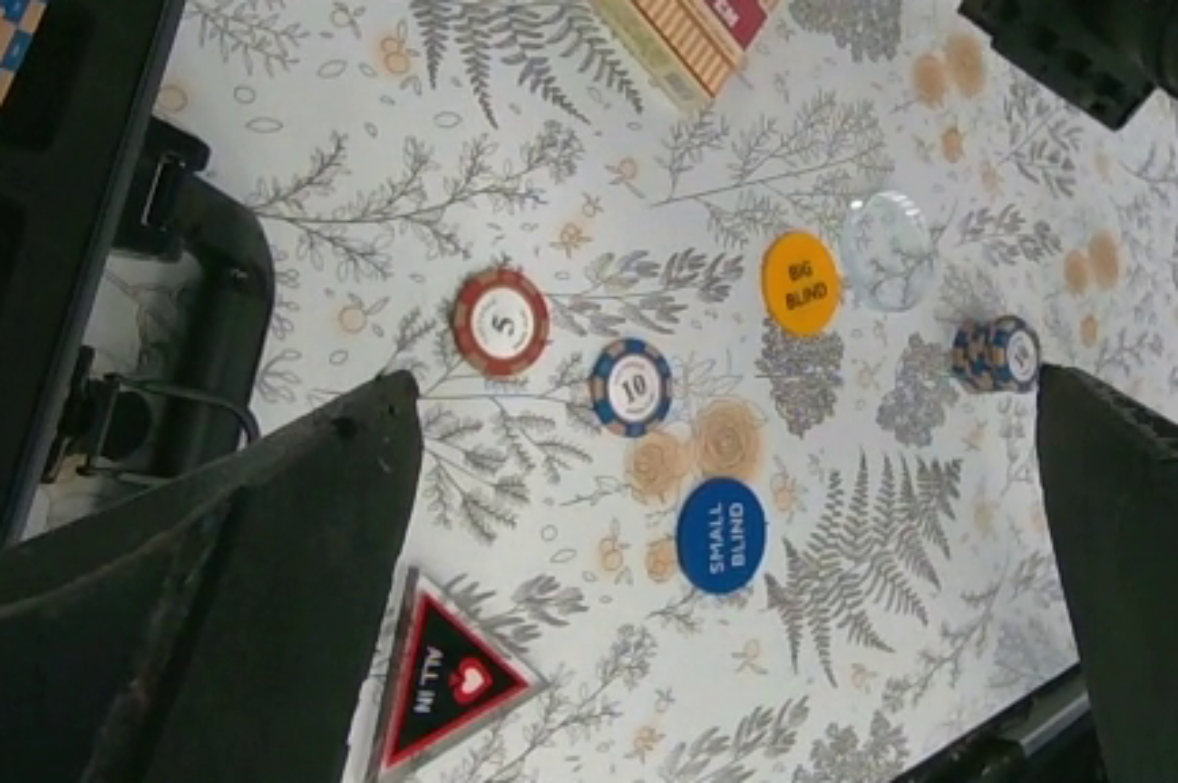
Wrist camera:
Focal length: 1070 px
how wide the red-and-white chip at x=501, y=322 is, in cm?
Approx. 3.7 centimetres
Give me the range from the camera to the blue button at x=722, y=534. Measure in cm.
Approx. 45.6 centimetres
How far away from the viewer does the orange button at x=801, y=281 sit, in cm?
Approx. 50.8 centimetres
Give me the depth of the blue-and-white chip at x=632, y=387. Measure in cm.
Approx. 43.5 centimetres
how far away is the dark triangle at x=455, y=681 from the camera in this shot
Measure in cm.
Approx. 36.4 centimetres
